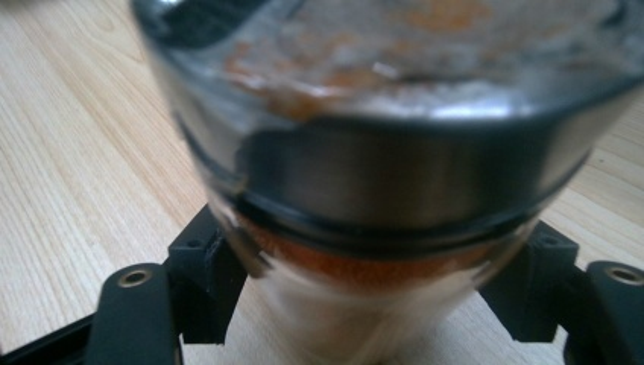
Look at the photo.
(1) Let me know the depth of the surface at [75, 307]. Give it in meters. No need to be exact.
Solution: Approximately 0.12 m.
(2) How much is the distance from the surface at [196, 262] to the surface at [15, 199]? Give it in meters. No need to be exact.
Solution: About 0.13 m, straight-line.
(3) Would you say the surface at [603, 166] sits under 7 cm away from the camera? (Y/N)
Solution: N
